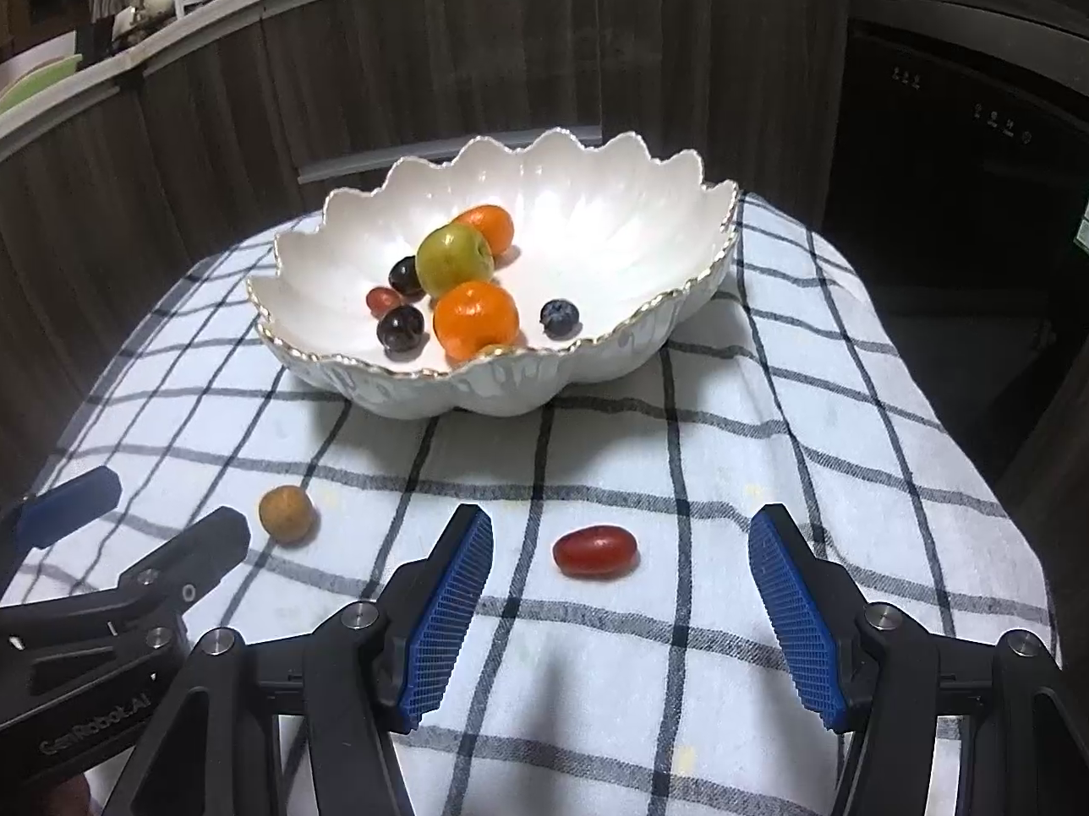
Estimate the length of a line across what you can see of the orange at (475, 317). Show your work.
Actual size: about 4.4 cm
Edges: (434, 333), (514, 302)
Size in pixels = sqrt((514 - 434)^2 + (333 - 302)^2) = 86 px
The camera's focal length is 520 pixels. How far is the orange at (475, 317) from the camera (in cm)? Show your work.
Depth = focal length * actual size / size in pixels = 520 * 4.4 / 86 = 26.6 cm
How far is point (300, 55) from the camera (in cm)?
65.3
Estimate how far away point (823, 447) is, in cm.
21.6
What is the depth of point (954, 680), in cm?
6.0
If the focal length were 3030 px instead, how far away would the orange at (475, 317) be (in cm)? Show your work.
Depth = focal length * actual size / size in pixels = 3030 * 4.4 / 86 = 155.0 cm
